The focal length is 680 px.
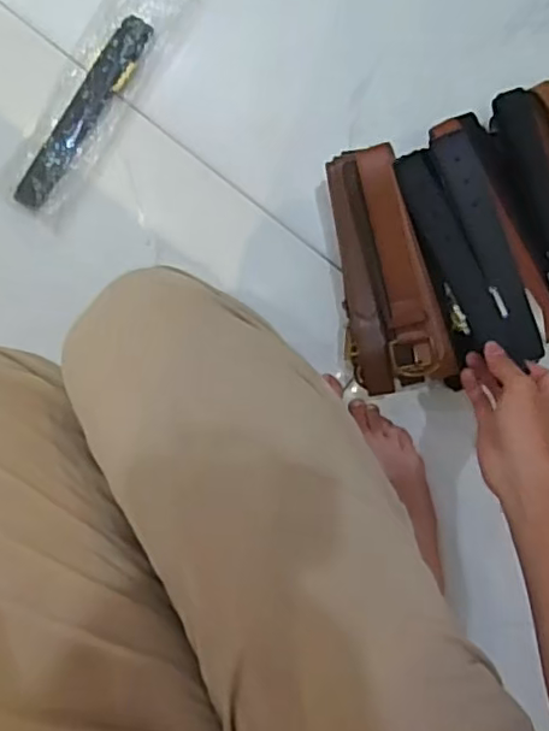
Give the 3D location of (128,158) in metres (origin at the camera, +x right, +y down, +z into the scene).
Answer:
(-0.170, -0.243, 0.806)

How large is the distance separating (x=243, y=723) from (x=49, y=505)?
177 mm

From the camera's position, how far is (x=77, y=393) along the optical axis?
43.0cm

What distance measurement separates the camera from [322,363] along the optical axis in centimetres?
81.6

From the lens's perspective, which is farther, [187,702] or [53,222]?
[53,222]

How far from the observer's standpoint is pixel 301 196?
2.638 feet

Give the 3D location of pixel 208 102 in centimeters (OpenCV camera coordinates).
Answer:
(-7.6, -30.9, 80.0)

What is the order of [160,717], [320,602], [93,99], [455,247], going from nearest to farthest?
[320,602], [160,717], [455,247], [93,99]

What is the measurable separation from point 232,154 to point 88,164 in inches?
6.57

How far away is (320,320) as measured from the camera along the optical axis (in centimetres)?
81.2

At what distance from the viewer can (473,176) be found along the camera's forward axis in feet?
2.213

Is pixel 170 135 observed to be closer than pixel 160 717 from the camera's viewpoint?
No

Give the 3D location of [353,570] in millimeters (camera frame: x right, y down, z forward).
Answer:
(45, 116, 386)

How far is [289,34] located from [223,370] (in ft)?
1.794

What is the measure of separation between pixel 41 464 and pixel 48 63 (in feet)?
1.777

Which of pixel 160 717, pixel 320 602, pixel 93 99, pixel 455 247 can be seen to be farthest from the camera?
pixel 93 99

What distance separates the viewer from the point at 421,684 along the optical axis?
376 millimetres

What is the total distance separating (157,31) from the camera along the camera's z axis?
0.784m

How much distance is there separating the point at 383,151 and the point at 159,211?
286 mm

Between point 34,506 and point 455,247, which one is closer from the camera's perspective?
point 34,506

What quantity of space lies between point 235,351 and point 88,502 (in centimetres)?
14.4

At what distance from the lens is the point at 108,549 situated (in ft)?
1.476

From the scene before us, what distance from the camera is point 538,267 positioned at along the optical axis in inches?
28.41
